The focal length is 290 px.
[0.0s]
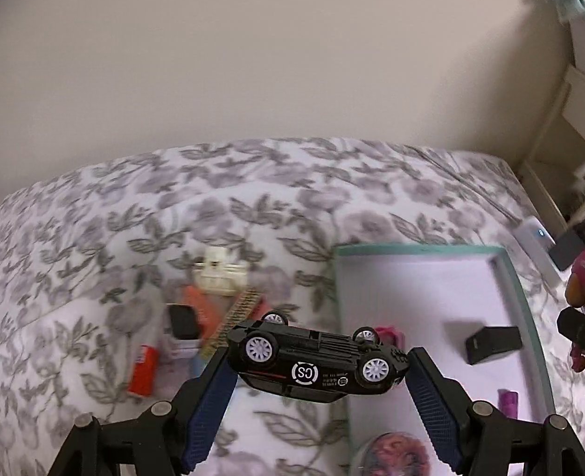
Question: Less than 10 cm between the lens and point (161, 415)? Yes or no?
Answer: yes

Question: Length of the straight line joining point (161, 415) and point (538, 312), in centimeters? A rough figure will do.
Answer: 42 cm

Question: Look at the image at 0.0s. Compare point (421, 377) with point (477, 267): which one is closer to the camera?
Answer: point (421, 377)

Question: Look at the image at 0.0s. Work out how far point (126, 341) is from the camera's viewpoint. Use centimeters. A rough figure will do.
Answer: 27 cm

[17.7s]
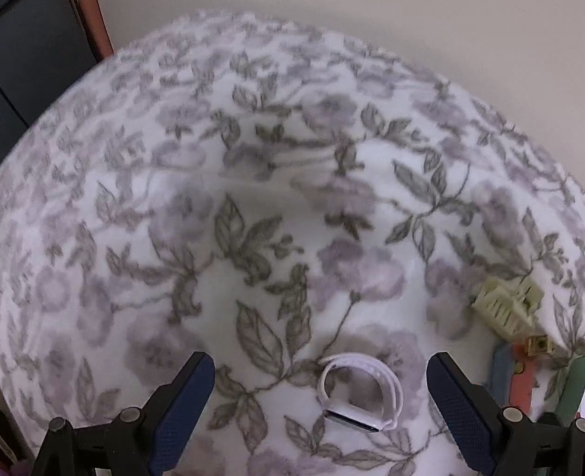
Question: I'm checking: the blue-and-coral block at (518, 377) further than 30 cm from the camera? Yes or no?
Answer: no

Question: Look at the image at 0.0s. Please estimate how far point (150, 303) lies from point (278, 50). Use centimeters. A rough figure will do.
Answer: 40 cm

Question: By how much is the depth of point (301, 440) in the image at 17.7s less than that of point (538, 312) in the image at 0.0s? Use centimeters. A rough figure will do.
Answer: 11 cm

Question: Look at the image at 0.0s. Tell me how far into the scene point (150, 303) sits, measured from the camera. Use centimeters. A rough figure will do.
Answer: 30 cm

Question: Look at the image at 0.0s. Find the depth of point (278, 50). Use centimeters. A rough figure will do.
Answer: 39 cm

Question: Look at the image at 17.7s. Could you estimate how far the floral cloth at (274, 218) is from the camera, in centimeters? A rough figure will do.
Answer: 23 cm

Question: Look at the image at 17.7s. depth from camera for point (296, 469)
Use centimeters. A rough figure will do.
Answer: 15 cm

